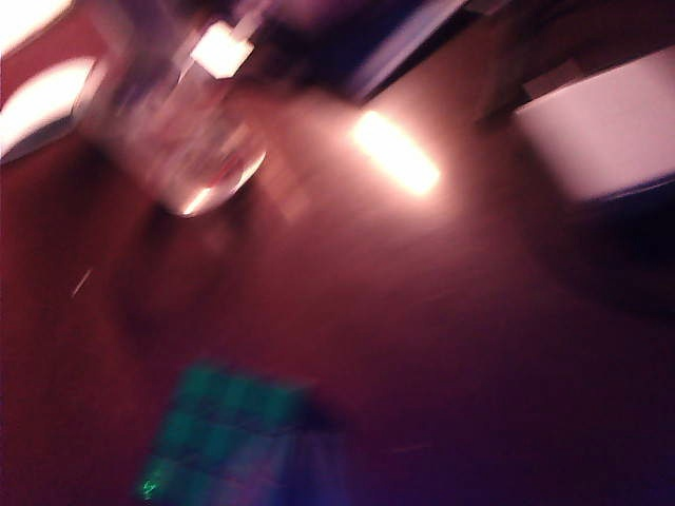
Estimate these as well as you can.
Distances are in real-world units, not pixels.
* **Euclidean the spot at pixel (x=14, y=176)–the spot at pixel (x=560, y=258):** 44.1 centimeters
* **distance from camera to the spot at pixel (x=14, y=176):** 42.1 centimeters
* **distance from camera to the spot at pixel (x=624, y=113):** 24.9 centimeters
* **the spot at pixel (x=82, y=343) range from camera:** 30.8 centimeters
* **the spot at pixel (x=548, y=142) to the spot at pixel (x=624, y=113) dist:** 3.9 centimeters
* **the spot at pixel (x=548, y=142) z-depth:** 27.3 centimeters
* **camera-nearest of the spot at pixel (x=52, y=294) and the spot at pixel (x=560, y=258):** the spot at pixel (x=560, y=258)
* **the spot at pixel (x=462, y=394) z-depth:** 22.9 centimeters
